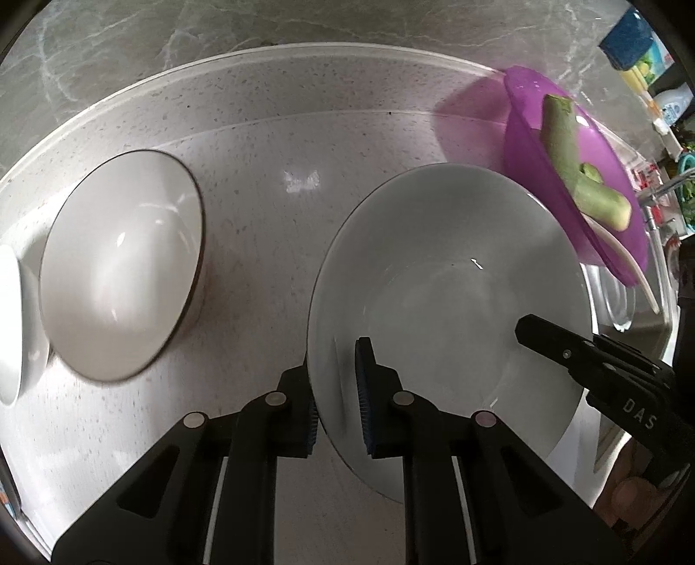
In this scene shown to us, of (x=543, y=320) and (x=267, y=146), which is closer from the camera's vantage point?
(x=543, y=320)

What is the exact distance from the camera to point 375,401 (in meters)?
0.075

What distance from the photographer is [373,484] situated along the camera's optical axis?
0.250 feet

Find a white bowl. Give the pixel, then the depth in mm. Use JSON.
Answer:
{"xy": [122, 265], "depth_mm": 167}

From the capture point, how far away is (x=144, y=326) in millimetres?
160

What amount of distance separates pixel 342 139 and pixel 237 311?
0.602 feet

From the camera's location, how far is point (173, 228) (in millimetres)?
176

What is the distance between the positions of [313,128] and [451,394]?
254 millimetres

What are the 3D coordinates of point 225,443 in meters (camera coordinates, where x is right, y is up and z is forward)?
(-0.033, -0.047, 0.061)

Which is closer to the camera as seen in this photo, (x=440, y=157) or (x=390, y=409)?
(x=390, y=409)

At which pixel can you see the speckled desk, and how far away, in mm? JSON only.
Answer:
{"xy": [261, 226], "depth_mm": 203}

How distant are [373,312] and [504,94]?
1.079ft

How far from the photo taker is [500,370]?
0.463 ft

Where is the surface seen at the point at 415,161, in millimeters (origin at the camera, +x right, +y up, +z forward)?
(75, 117, 237)

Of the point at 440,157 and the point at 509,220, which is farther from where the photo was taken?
the point at 440,157

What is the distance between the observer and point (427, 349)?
14.0cm

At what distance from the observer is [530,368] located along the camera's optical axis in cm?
13.5

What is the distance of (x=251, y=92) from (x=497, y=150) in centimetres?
28.7

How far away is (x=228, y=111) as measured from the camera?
0.207 meters
